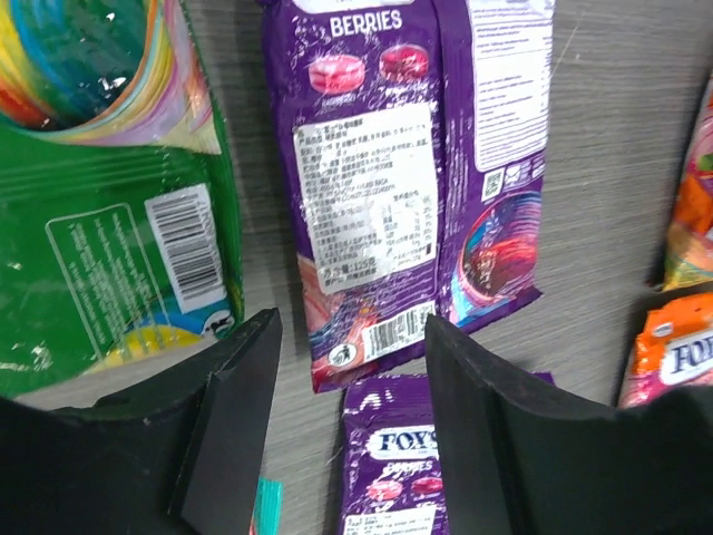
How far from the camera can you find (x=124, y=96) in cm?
11.1

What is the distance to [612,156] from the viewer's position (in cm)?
24.8

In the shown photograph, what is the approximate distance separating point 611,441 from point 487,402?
3.3 centimetres

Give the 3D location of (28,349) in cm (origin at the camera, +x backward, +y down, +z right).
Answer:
(-11.5, 2.1, -8.8)

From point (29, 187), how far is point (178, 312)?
0.165 feet

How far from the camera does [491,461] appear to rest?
76 mm

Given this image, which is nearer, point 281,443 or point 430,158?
point 430,158

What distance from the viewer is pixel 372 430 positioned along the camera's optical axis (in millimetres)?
210

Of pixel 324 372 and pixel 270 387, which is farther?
pixel 324 372

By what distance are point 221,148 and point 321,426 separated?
0.445ft

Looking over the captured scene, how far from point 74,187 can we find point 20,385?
5.7 centimetres

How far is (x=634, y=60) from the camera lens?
23.3 cm

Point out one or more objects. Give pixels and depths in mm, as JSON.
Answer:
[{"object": "green packet", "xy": [99, 188], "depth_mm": 115}]

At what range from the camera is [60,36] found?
101 millimetres

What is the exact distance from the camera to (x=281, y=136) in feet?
0.441

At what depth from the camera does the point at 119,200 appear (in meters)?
0.118

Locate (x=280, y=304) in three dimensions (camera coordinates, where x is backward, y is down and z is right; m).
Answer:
(-0.178, 0.014, -0.031)

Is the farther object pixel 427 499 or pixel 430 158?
pixel 427 499
